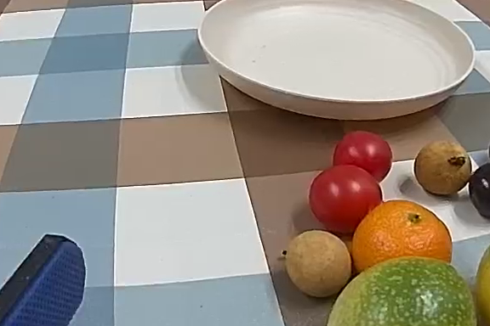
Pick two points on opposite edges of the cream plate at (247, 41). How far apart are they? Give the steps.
Physical size: about 19.6 cm
Opposite edges: (197, 40), (475, 65)
Size in pixels = sqrt((475 - 197)^2 + (65 - 40)^2) = 279 px
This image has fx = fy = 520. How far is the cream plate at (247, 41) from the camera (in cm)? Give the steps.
Distance from the camera = focal length * physical size / size in pixels = 520 * 19.6 / 279 = 36.5 cm
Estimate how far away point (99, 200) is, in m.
0.24
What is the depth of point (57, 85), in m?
0.33
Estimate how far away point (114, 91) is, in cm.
32.9
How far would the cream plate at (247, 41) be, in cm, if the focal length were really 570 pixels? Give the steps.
Distance from the camera = focal length * physical size / size in pixels = 570 * 19.6 / 279 = 40.0 cm
